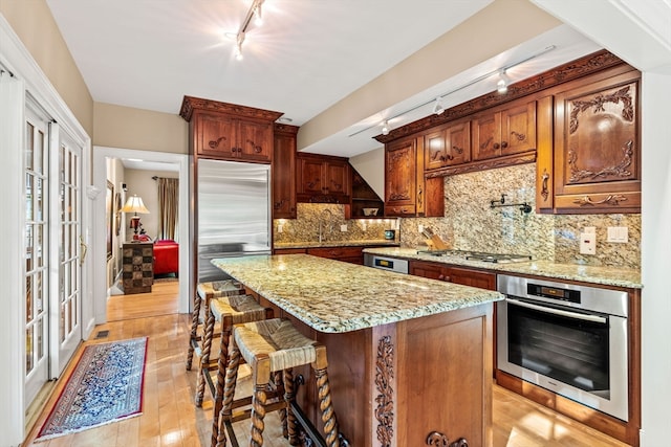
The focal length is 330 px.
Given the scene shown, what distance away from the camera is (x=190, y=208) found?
420 centimetres

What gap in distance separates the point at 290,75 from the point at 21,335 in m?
2.76

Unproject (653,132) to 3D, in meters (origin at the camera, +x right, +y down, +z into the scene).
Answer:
(1.67, -0.48, 1.74)

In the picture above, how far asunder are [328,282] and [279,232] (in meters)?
3.32

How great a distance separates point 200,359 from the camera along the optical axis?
2.31m

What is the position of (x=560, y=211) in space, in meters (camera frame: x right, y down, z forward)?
(1.65, -0.08, 2.44)

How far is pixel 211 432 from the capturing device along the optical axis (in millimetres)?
1942

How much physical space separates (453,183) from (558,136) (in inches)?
52.7

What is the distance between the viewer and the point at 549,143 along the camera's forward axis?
2.47 meters

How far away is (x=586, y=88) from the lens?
88.4 inches

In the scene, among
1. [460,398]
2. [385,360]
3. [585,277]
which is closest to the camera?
[385,360]

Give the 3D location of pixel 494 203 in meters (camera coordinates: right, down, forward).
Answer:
(1.55, -0.19, 3.24)

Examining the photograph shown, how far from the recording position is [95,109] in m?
3.91

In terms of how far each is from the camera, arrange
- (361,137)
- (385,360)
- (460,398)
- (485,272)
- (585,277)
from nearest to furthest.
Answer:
(385,360) < (460,398) < (585,277) < (485,272) < (361,137)

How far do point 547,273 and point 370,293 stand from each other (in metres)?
1.38

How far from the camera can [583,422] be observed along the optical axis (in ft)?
6.61

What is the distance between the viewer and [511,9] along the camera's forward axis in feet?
6.59

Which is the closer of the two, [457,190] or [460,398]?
[460,398]

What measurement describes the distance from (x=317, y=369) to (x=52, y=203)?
2.48 metres

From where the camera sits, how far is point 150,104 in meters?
3.96

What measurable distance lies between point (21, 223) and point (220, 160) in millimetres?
2406

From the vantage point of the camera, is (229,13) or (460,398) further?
(229,13)

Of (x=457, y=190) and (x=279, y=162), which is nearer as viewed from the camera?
(x=457, y=190)
